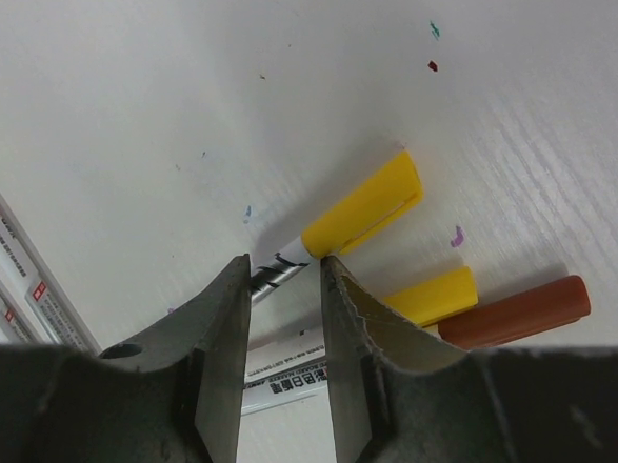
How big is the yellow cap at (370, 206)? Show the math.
Physical size ≈ 4.1 cm
Opposite edges: (309, 253), (416, 172)
Size in pixels = √((416 − 309)² + (253 − 172)²) = 134 px
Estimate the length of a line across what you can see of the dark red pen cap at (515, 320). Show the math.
Physical size ≈ 1.2 cm
Opposite edges: (508, 298), (521, 337)
Size in pixels = √((521 − 508)² + (337 − 298)²) = 41 px
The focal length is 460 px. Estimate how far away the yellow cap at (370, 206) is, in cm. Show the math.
Distance = focal length × physical size ÷ size in pixels = 460 × 4.1 ÷ 134 = 14.1 cm
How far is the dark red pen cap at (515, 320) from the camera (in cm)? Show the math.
Distance = focal length × physical size ÷ size in pixels = 460 × 1.2 ÷ 41 = 13.5 cm
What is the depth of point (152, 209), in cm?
16.7
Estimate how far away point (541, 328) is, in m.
0.13
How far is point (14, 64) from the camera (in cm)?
16.9
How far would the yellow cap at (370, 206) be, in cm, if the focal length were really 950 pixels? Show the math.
Distance = focal length × physical size ÷ size in pixels = 950 × 4.1 ÷ 134 = 29.1 cm
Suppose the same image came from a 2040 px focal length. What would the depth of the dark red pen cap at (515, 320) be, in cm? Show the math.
Distance = focal length × physical size ÷ size in pixels = 2040 × 1.2 ÷ 41 = 59.7 cm
